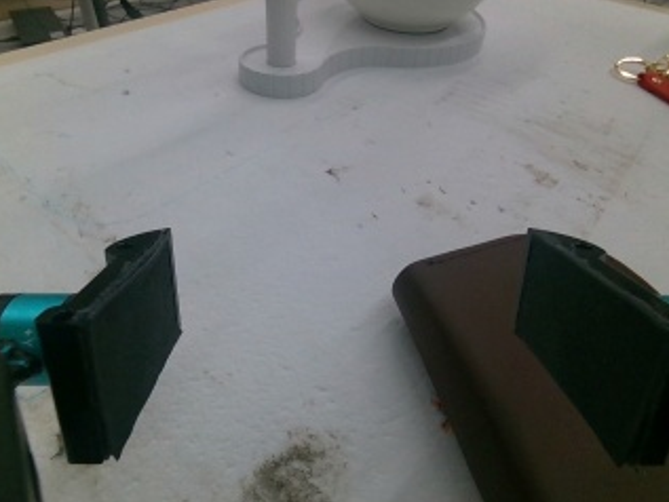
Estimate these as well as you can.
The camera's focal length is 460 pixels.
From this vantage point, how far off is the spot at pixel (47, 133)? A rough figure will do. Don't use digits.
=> twenty-five centimetres
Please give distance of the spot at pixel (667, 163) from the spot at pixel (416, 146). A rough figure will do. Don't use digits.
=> fifteen centimetres
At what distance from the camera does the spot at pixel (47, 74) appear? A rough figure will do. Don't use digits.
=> thirty-one centimetres
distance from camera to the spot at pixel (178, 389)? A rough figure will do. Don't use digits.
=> fifteen centimetres
